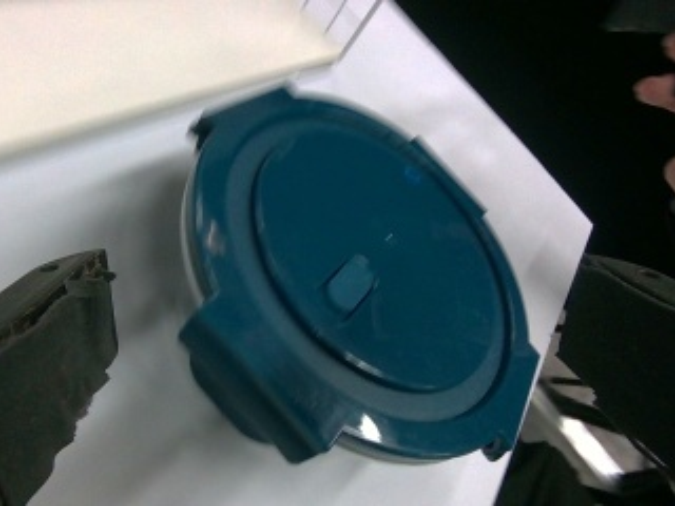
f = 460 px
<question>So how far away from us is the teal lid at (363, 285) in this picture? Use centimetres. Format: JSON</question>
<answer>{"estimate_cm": 15.3}</answer>
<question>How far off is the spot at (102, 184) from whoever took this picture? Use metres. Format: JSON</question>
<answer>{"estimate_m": 0.197}</answer>
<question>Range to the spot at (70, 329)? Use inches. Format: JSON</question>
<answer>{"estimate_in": 2.7}</answer>
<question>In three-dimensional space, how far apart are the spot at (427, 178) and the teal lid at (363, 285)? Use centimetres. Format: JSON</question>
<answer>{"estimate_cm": 8.1}</answer>
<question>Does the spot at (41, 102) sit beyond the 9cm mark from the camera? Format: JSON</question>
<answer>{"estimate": true}</answer>
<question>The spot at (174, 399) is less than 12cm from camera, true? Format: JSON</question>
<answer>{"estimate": false}</answer>
